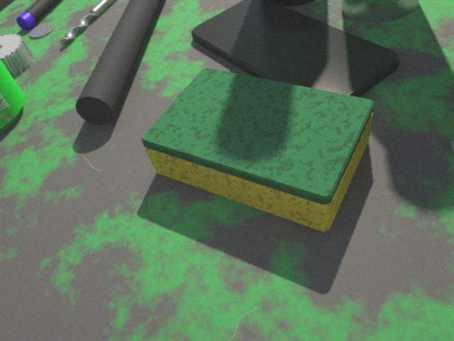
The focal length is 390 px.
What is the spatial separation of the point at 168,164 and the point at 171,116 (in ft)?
0.089

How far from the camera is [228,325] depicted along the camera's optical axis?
0.167 metres

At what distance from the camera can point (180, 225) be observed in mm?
205

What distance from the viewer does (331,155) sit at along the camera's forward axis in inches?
7.12

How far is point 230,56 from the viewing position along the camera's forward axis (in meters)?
0.286

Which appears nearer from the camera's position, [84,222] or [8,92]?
[84,222]

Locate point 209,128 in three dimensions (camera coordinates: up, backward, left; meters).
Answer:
(0.022, -0.207, 0.009)

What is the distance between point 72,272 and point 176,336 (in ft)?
0.216

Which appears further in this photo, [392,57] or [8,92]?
[8,92]

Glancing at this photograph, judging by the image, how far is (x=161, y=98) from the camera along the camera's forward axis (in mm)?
279

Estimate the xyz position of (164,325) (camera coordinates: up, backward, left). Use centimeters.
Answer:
(-6.7, -17.2, 2.7)

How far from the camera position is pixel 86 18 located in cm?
36.8

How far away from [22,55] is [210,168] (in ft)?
0.763

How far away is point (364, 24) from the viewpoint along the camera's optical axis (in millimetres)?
297

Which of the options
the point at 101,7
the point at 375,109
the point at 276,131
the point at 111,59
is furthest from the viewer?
the point at 101,7

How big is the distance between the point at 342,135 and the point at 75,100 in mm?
203

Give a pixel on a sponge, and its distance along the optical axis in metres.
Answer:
(263, 143), 0.193 metres

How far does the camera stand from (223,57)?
293mm
